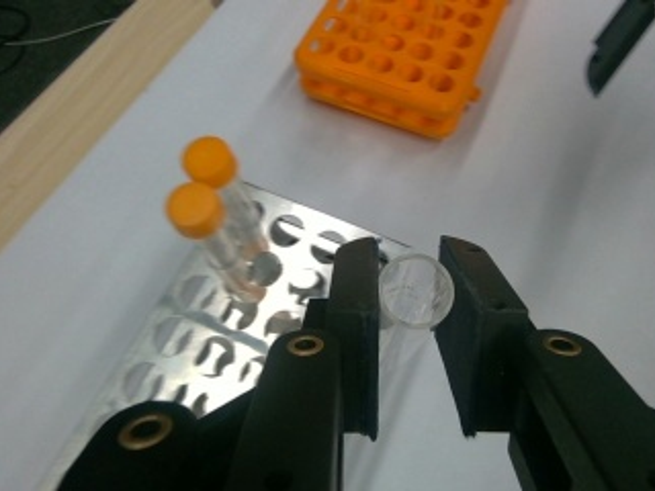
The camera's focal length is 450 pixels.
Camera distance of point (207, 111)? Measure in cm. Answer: 36.1 cm or so.
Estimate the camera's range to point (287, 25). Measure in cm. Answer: Depth: 39.4 cm.
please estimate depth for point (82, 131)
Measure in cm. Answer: That's 38.8 cm.
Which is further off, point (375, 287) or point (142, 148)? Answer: Point (142, 148) is deeper.
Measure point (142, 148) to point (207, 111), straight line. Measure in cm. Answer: Around 5.7 cm, point to point.
